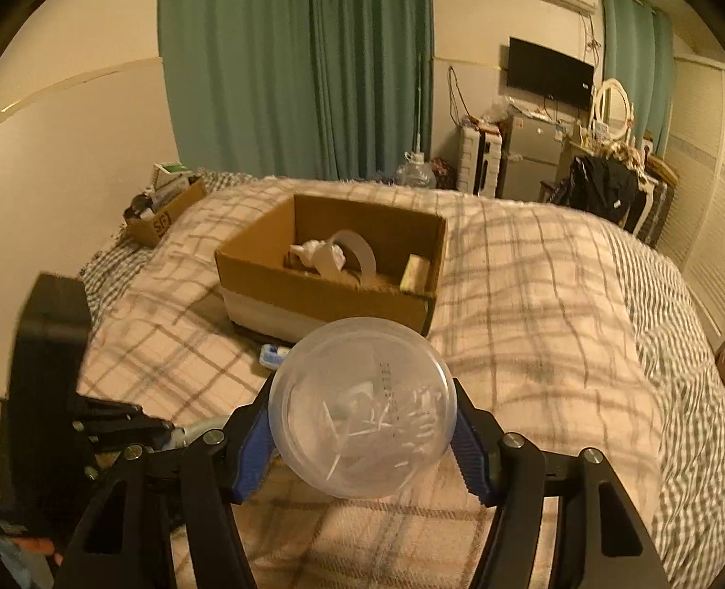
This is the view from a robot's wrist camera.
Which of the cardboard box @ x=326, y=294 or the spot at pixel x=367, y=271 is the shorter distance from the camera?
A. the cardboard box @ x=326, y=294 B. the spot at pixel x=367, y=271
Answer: A
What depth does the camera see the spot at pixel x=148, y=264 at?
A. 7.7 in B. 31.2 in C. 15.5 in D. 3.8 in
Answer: C
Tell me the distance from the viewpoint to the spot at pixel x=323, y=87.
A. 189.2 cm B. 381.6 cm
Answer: A
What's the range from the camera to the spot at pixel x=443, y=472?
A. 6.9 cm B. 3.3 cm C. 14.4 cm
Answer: C
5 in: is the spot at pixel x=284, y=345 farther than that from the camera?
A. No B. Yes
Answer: B
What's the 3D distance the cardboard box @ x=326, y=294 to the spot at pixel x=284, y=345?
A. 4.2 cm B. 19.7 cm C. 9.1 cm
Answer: C
